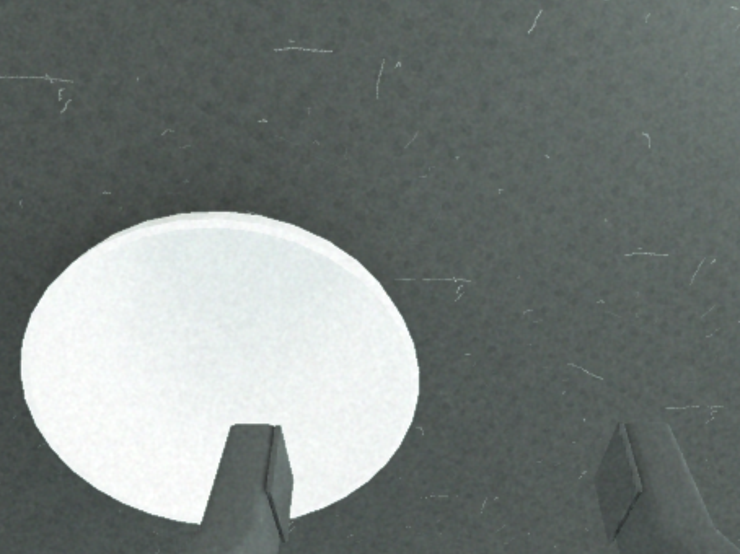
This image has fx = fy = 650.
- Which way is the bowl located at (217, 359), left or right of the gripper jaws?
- left
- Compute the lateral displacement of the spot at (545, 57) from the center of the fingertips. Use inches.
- right: 1.9in
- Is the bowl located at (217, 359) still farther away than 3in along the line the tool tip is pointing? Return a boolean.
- true
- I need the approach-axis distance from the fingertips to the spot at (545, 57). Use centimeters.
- around 18.0cm
